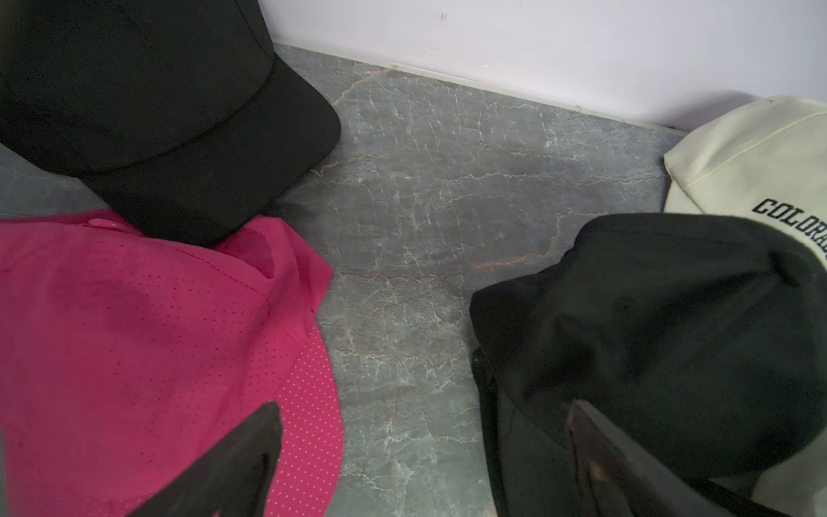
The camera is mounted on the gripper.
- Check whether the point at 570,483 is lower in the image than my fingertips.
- yes
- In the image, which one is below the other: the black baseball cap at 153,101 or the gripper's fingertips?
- the gripper's fingertips
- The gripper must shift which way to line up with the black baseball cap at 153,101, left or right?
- left
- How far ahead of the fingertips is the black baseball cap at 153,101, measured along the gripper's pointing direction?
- 163mm
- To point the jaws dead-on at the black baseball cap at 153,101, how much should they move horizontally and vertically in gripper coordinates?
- left by 183mm, then up by 86mm
